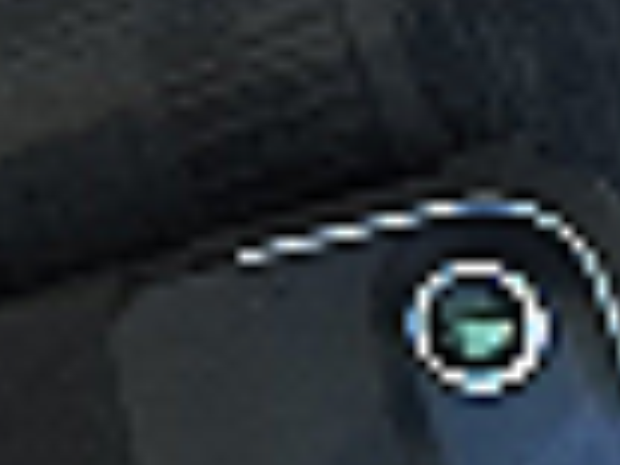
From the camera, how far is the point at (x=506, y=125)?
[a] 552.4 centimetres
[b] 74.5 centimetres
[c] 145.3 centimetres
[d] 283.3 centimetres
b
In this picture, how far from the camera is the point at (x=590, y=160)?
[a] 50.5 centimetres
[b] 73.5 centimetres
b
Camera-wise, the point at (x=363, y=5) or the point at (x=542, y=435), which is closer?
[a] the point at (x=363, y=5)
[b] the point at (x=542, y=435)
b
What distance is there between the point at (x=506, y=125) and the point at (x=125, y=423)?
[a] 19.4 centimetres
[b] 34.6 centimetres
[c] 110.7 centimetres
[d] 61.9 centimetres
b
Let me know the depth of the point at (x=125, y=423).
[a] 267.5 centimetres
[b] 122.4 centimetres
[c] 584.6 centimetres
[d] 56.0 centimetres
d
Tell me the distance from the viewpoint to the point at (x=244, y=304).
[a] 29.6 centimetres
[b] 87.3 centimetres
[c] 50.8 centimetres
c
